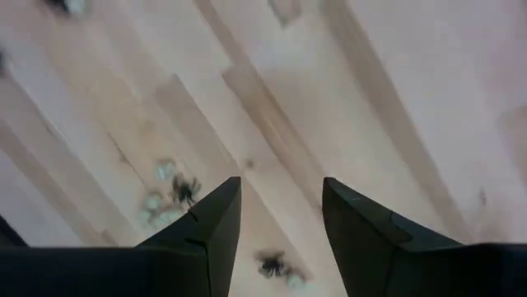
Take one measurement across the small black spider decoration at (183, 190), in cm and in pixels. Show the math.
Real size: about 2.2 cm
Edge pixels: (173, 190), (197, 192)
Size in the image = sqrt((197 - 173)^2 + (192 - 190)^2) = 24 px
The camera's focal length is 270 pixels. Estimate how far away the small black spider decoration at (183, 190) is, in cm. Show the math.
Distance = focal length * real size / size in the image = 270 * 2.2 / 24 = 24.8 cm
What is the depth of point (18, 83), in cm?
23.7
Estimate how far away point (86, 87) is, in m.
0.226
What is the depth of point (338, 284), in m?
0.239
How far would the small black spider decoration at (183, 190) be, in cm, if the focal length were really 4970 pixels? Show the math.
Distance = focal length * real size / size in the image = 4970 * 2.2 / 24 = 455.6 cm
